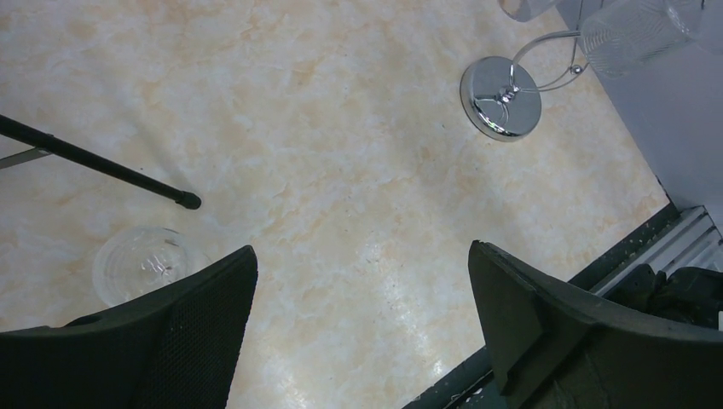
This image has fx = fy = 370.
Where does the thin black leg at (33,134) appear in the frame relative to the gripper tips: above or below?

In the frame, the thin black leg at (33,134) is above the gripper tips.

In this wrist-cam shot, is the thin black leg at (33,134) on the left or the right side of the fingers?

Left, that's it.

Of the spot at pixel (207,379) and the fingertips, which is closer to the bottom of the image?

The spot at pixel (207,379) is nearer the bottom of the image than the fingertips.

